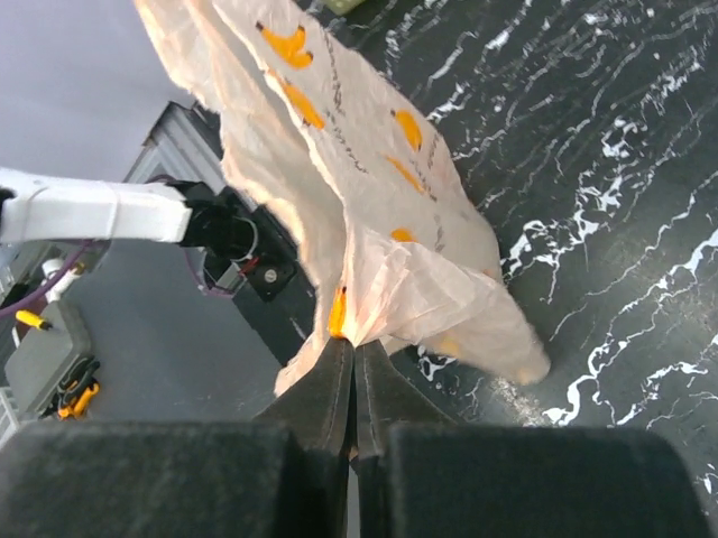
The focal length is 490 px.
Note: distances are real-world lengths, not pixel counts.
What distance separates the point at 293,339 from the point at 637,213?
43.9 centimetres

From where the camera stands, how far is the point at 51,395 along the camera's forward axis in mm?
875

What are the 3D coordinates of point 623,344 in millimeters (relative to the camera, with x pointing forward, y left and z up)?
(474, -260, -74)

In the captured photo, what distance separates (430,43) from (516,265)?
0.31m

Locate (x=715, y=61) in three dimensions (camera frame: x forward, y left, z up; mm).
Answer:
(466, -345, 201)

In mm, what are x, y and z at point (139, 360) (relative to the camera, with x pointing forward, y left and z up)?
(816, 370, -154)

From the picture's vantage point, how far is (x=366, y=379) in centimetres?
10.0

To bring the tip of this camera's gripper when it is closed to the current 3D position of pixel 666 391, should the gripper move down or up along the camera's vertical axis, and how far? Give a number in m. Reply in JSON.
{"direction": "down", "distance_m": 0.095}

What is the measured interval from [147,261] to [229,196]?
0.691 feet

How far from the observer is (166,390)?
30.50 inches

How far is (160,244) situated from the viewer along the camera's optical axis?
825 mm

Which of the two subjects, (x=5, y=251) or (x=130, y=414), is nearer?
(x=130, y=414)

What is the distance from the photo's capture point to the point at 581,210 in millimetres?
508

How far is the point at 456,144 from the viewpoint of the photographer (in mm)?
586

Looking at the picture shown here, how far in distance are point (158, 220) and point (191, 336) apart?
10.06 inches

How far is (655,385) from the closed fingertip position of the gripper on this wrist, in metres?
0.43

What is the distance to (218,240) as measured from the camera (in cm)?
63.8

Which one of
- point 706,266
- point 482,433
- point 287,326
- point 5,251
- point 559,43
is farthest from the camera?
point 5,251

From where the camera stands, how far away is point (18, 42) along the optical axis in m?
0.65

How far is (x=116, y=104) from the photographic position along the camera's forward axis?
790 millimetres

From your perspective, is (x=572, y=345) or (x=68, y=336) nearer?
(x=572, y=345)

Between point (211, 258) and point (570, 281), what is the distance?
520mm

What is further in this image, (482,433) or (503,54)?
(503,54)

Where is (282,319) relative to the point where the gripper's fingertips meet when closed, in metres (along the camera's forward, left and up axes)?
(0.530, 0.106, -0.051)

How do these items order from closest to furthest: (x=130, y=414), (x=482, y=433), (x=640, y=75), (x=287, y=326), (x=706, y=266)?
(x=482, y=433)
(x=706, y=266)
(x=640, y=75)
(x=287, y=326)
(x=130, y=414)

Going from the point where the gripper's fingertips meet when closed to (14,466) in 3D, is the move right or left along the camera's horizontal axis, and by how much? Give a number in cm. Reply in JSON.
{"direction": "left", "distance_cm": 2.2}

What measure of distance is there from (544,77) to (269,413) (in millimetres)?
566
